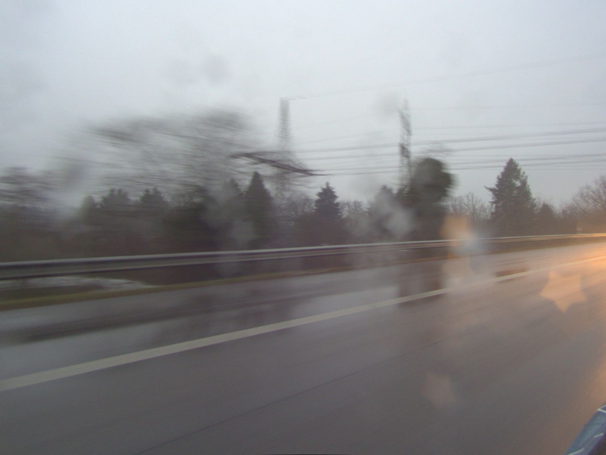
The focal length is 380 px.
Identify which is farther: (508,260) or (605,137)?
(605,137)

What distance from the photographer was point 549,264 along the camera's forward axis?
13.4m

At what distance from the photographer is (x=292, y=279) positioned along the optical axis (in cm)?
1004

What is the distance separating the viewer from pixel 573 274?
11.2 m

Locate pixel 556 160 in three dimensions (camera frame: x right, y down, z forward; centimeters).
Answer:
(2787, -706, 4087)

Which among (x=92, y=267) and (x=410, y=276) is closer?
(x=92, y=267)

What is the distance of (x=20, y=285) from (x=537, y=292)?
41.0 feet

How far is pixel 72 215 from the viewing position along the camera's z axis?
15.0m

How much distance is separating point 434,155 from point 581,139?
17.5 m

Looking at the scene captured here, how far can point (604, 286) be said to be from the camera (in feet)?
29.1

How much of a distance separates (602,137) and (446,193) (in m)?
18.4

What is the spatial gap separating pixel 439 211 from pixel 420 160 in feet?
10.0

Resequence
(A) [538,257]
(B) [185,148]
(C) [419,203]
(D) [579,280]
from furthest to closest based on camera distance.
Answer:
1. (C) [419,203]
2. (B) [185,148]
3. (A) [538,257]
4. (D) [579,280]

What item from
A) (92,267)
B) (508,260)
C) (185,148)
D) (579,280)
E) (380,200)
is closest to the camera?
(92,267)

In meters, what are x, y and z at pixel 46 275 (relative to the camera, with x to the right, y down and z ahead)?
(-4.95, 0.89, 7.35)

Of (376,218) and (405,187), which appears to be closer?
(405,187)

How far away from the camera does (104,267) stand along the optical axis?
313 inches

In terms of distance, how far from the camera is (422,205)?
70.4 feet

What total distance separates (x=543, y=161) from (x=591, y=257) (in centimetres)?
2955

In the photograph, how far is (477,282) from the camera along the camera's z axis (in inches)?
374

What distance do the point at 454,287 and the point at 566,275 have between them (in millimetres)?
4503

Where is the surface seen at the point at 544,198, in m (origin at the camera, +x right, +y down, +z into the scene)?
(42.93, -5.00, 66.13)

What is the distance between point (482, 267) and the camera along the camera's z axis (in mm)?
12564
